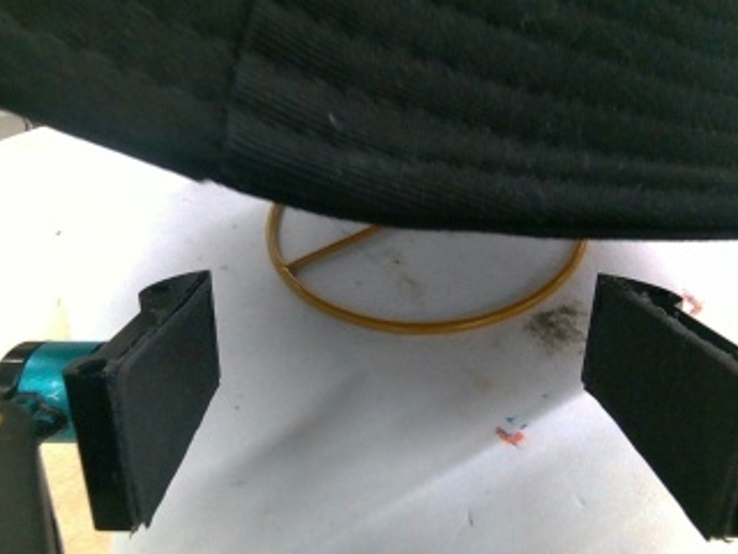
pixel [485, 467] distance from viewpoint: 17 cm
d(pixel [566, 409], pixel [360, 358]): 8 cm
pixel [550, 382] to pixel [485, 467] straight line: 4 cm
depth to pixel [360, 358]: 20 cm
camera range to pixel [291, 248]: 26 cm
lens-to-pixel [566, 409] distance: 18 cm
